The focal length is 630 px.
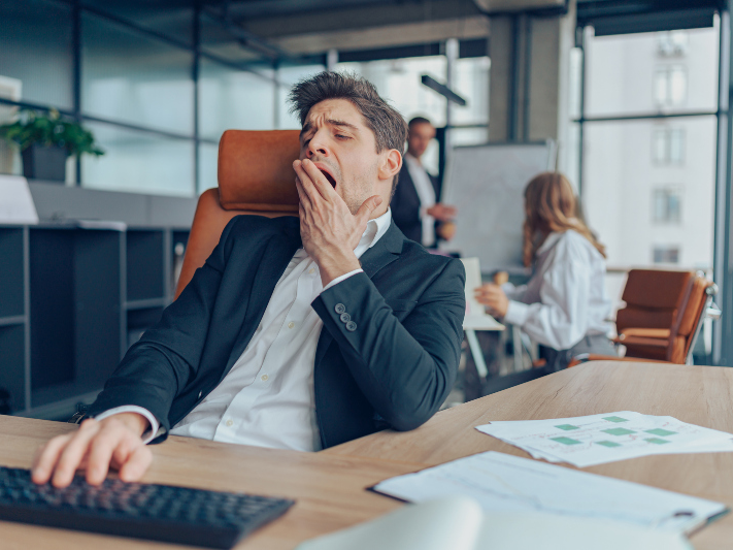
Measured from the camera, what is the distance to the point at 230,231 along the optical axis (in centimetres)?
146

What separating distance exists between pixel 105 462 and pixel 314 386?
0.47m

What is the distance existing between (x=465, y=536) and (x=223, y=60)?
7059 mm

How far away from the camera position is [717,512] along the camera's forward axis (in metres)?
0.62

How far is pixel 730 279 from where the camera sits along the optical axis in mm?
4202

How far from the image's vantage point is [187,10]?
634cm

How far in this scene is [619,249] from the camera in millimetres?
15149

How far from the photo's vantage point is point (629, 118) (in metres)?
6.99

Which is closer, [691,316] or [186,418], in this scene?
[186,418]

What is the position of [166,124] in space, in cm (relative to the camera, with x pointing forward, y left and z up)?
(598, 190, 143)

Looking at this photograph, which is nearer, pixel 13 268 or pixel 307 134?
pixel 307 134

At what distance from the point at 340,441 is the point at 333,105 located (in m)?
0.75

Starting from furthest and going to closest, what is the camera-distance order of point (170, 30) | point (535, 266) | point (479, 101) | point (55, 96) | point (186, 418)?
point (479, 101) > point (170, 30) > point (55, 96) > point (535, 266) > point (186, 418)

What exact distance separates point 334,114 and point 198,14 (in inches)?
228

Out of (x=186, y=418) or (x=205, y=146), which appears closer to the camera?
(x=186, y=418)

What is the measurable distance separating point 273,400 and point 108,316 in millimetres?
2976

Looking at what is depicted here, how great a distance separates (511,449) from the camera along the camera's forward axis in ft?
2.77

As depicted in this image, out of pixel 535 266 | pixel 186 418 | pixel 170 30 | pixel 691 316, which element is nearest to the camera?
pixel 186 418

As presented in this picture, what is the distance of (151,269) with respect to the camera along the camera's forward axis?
423cm

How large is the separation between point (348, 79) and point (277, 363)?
0.69 m

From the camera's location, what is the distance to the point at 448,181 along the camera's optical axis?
584 centimetres

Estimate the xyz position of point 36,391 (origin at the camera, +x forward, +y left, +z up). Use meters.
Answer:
(3.54, 1.86, -0.66)

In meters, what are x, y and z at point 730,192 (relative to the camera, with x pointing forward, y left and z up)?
(3.81, -2.19, 0.50)
